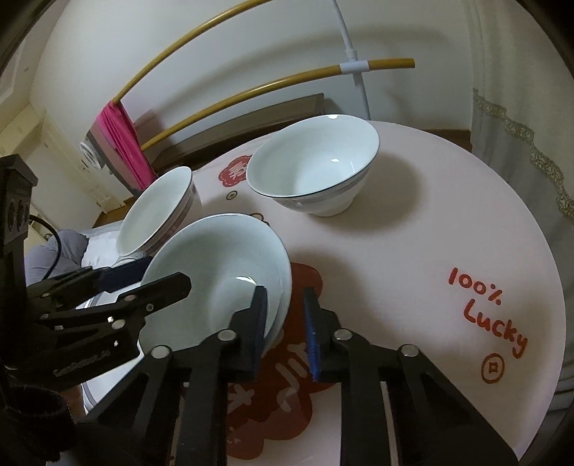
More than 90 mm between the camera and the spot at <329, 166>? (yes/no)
yes
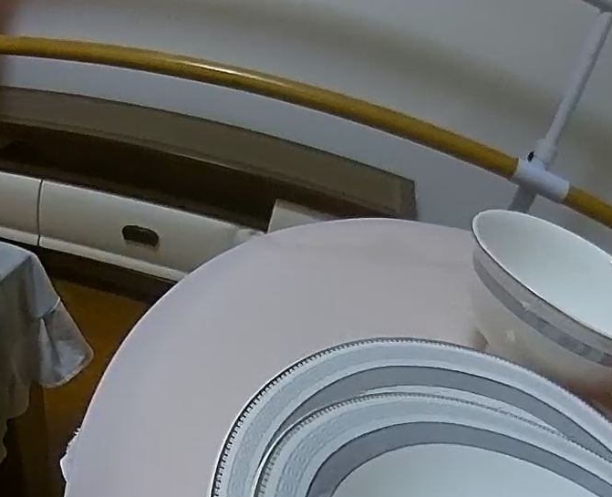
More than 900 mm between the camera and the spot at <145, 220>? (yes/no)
yes
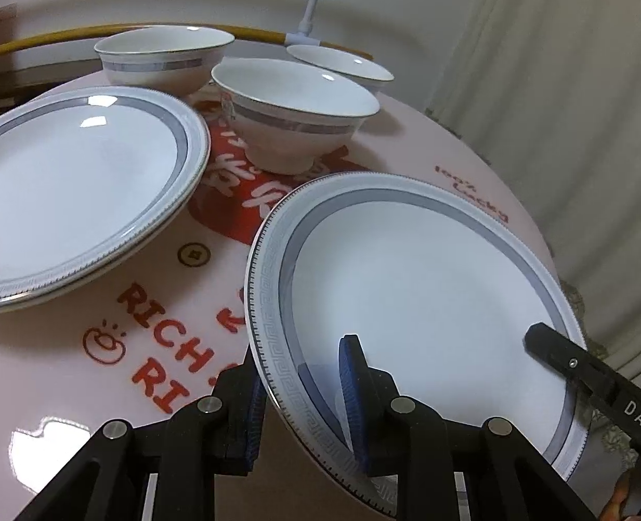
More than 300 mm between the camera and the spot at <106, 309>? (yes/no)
no
